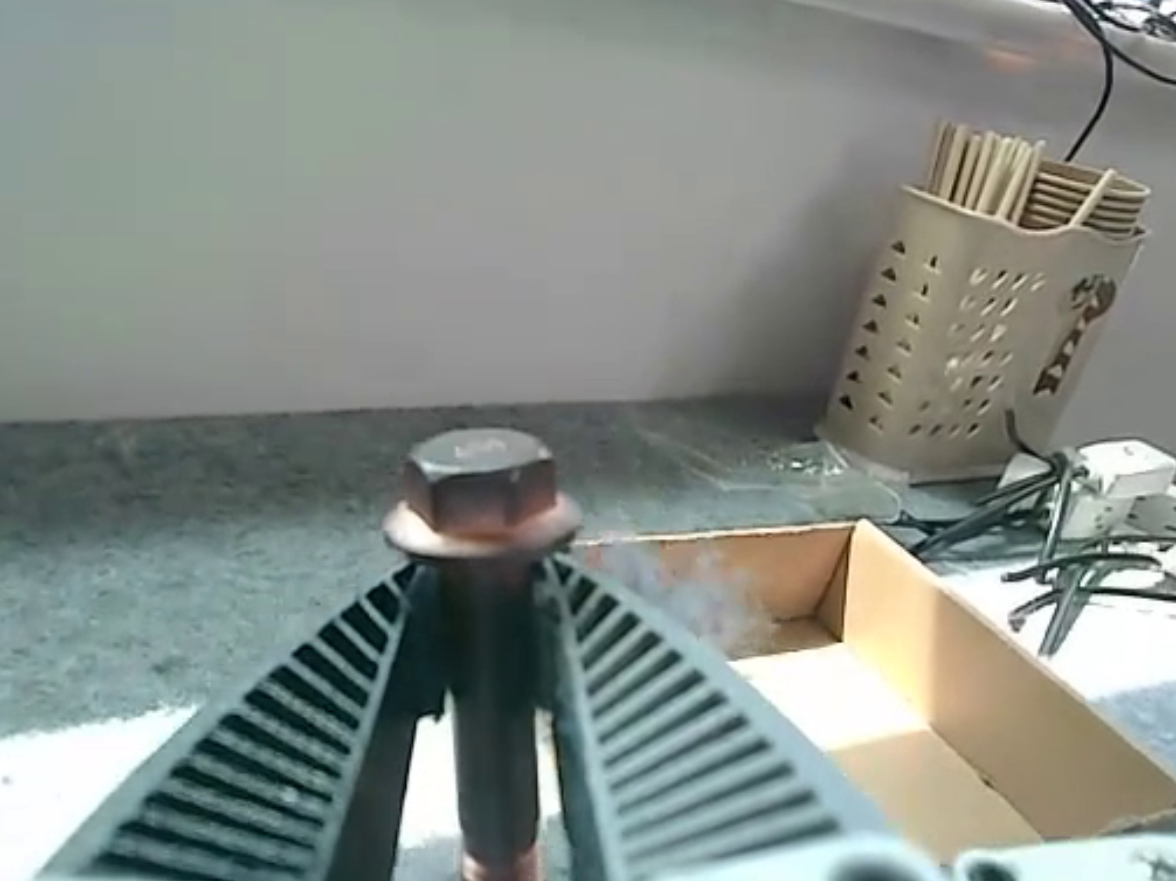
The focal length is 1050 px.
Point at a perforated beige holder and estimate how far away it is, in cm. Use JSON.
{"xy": [985, 311], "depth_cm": 54.8}
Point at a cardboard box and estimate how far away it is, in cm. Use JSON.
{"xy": [943, 720], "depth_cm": 38.8}
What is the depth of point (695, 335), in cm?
61.9
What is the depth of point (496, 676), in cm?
11.2
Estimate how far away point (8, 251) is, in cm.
42.6
